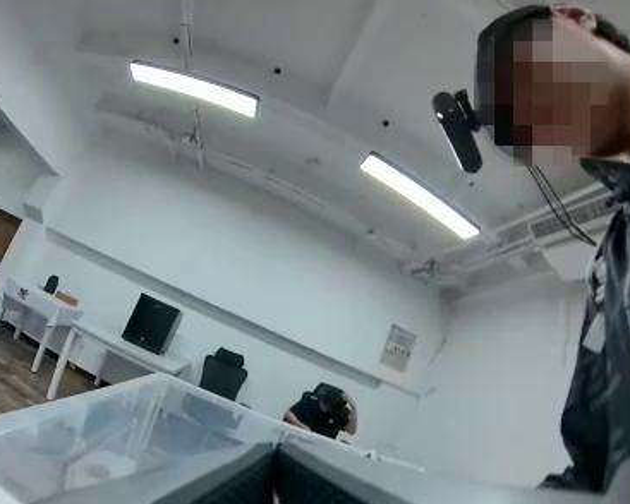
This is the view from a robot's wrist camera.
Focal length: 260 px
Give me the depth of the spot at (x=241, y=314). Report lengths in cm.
282 centimeters, roughly.
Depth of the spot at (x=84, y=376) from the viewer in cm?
It's 205 centimeters away.
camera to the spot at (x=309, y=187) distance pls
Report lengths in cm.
Around 311 centimeters.
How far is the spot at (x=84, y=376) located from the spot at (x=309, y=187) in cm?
About 352 centimeters apart.
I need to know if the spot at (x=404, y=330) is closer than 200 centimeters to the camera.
no
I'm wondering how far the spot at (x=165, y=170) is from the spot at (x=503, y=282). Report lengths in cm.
roughly 458 centimeters
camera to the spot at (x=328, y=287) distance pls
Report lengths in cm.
Maybe 326 centimeters.
